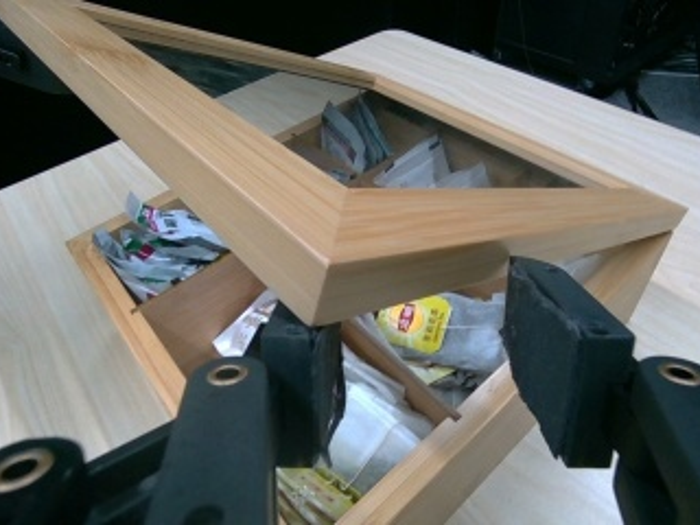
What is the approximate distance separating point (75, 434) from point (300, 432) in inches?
10.05

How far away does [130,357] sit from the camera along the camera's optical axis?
1.005 ft

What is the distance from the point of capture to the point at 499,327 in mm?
213

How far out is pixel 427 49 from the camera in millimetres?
572

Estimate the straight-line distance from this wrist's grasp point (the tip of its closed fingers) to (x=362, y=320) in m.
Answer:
0.104

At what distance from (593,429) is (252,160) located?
80 mm

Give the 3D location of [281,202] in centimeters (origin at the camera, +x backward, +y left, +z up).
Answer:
(-8.7, 1.2, 1.1)

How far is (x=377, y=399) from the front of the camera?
196mm

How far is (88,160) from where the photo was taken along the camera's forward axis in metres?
0.476

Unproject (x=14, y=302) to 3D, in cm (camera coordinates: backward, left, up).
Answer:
(-35.3, 23.9, -2.9)

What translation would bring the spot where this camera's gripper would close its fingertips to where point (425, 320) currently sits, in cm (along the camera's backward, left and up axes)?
(-10.8, -1.9, -1.9)

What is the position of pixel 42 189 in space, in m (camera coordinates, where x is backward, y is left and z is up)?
(-0.452, 0.281, 0.067)

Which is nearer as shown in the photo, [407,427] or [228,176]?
[228,176]

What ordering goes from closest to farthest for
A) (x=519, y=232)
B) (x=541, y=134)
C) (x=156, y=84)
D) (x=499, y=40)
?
(x=519, y=232) → (x=156, y=84) → (x=541, y=134) → (x=499, y=40)

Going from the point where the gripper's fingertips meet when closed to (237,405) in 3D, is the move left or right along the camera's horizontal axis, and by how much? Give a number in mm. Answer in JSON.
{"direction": "left", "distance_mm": 31}

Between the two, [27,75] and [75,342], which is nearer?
[27,75]

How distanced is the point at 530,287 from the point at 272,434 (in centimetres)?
5.1

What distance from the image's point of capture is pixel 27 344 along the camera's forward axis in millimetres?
324

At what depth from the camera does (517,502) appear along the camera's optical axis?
21.7 cm

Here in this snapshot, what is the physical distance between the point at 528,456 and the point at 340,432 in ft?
0.337

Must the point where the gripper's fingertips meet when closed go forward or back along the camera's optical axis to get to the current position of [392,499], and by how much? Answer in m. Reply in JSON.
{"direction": "forward", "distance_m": 0.044}

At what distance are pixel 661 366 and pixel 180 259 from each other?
247mm

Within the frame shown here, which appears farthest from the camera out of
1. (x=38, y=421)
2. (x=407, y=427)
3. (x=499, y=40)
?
(x=499, y=40)

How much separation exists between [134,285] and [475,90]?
39.1 cm

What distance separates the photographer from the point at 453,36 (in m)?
1.505

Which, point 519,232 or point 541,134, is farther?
point 541,134

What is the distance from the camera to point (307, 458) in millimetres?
76
